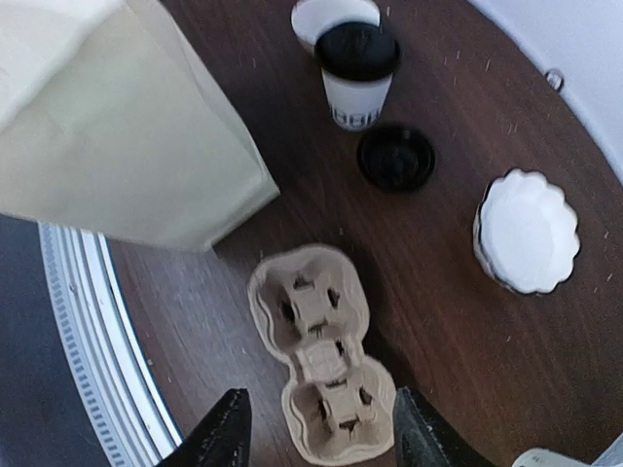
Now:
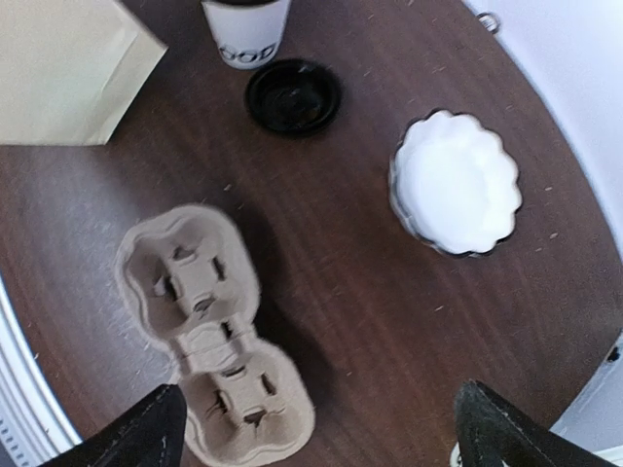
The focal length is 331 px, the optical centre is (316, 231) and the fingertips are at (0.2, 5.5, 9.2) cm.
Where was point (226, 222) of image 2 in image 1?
[345, 259]
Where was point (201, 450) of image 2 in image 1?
[303, 448]
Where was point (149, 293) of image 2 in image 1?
[275, 314]
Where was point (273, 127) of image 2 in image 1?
[379, 182]
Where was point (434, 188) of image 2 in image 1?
[509, 237]
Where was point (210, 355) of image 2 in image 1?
[324, 367]
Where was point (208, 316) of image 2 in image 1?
[323, 336]
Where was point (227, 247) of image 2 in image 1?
[345, 280]
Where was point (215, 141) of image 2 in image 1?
[330, 192]
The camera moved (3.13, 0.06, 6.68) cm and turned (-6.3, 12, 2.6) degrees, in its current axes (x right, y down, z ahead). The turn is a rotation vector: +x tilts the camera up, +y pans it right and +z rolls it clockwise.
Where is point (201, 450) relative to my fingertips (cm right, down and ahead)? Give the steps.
Match in image 1: (303, 448)
Lens distortion: too large to triangulate
Depth ≈ 21.0 cm
Right of the camera ≈ -9.1 cm
Down from the camera ≈ 17.3 cm
From the fingertips = (right, down, depth) - fingertips = (-9.1, 17.3, 21.0) - (0.2, 5.5, 9.2) = (-9.3, 11.8, 11.8) cm
Between the fingers? no
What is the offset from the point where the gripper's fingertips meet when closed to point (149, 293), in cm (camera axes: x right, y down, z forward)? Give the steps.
Match in image 1: (275, 314)
Lens distortion: too large to triangulate
Depth ≈ 23.9 cm
Right of the camera ≈ -13.4 cm
Down from the camera ≈ 5.0 cm
From the fingertips = (right, down, depth) - fingertips = (-13.4, 5.0, 23.9) - (0.2, 5.5, 9.2) = (-13.6, -0.5, 14.7) cm
Between the fingers? no
